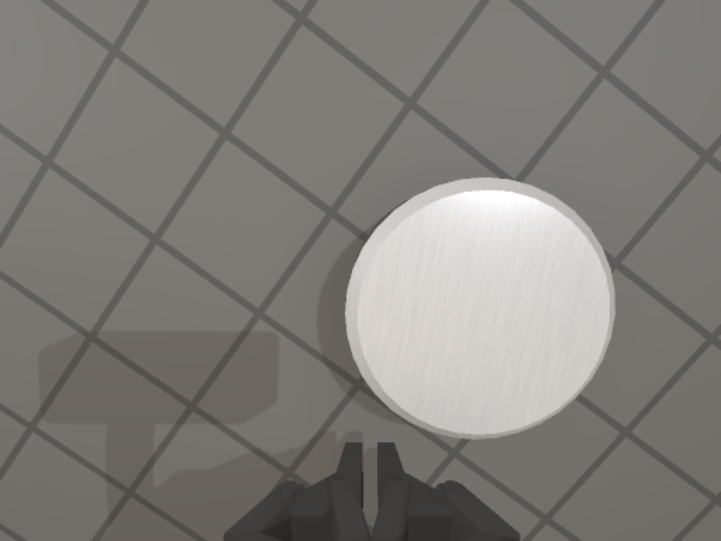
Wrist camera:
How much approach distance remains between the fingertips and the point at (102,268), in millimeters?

28

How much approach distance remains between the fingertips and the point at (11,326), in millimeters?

29

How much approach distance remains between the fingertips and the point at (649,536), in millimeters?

27

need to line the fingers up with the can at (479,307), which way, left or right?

right

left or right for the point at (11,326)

left

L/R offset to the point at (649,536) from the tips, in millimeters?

right: 120

